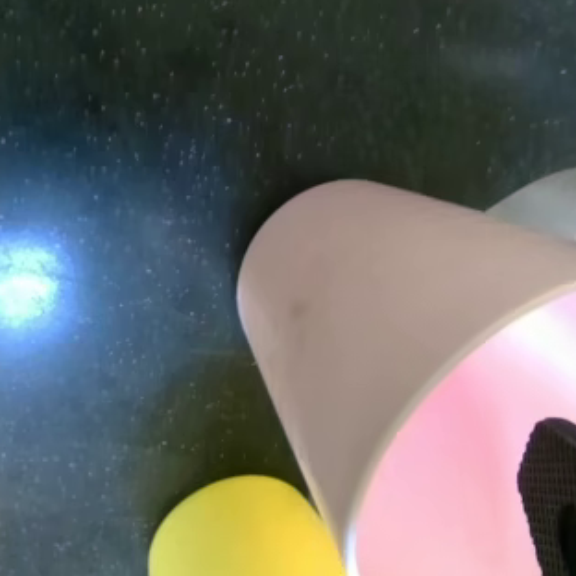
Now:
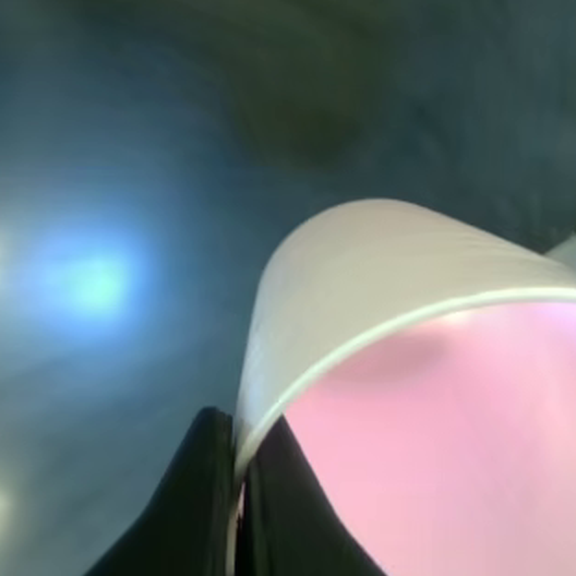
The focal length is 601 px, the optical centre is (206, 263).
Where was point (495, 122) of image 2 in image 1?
[329, 23]
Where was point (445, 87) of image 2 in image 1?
out of view
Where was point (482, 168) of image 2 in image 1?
[324, 109]
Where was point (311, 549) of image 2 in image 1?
on the gripper
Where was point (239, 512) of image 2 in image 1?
on the gripper
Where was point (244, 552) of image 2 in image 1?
on the gripper
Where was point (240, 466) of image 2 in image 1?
on the gripper
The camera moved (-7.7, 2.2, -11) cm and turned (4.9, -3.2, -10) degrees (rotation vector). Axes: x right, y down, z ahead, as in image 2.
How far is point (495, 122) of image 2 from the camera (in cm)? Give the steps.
Match in image 1: (329, 23)
Lens distortion: small
With the camera's turn undone = (329, 23) rotated by (-4.9, 3.2, 10) degrees = (395, 105)
Shift in x = 395 - 495 = -100 px
Pixels from centre = 395 - 206 = 189 px
Depth = (focal length × move right - pixels from centre × move ahead) / shift = (601 × (-7.7) - 189 × (-11)) / (-100) = (-4627.7 - (-2079)) / (-100) = -2548.7 / (-100) = 25.5 cm
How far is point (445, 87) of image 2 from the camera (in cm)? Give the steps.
Match in image 1: out of view, so can't triangulate
Depth by eye ≈ 24.1 cm
